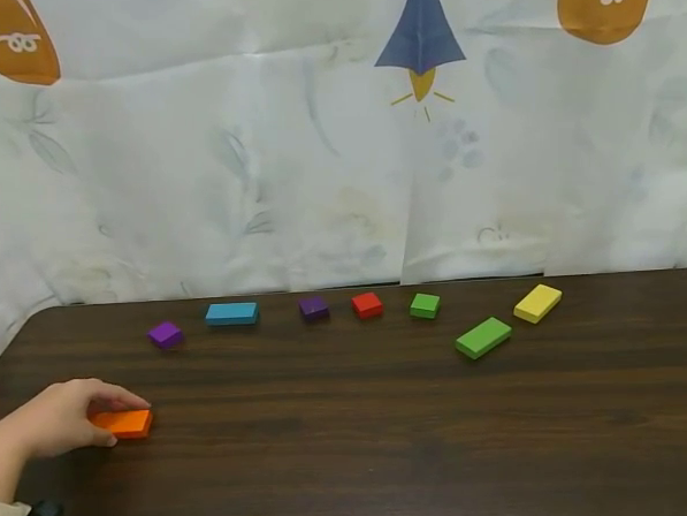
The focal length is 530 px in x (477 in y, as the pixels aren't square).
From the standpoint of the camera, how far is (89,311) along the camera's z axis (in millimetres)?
729

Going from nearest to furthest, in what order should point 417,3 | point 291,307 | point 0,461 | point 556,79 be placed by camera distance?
1. point 0,461
2. point 417,3
3. point 556,79
4. point 291,307

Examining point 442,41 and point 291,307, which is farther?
point 291,307

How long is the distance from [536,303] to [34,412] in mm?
525

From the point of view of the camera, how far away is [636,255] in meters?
0.687

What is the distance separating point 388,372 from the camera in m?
0.584

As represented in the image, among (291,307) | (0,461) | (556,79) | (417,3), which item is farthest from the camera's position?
(291,307)

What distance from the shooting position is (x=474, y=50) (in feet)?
1.811

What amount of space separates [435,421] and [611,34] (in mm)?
423

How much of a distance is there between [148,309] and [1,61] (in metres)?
0.347

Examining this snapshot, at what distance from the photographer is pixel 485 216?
670 millimetres

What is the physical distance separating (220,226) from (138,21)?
0.812ft

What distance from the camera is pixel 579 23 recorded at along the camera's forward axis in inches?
19.47

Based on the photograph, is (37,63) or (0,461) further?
(37,63)

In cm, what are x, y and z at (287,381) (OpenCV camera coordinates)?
(-6.1, 15.3, 57.8)

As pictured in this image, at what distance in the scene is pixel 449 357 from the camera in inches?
23.53

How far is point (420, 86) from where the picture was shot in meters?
0.537

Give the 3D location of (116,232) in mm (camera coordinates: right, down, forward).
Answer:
(-274, -32, 657)

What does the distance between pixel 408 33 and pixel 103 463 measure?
0.537 m

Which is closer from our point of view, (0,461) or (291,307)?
(0,461)

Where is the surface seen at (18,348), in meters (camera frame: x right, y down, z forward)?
(-0.401, 0.125, 0.658)

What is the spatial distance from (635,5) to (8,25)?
0.561 metres

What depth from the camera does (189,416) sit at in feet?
1.768
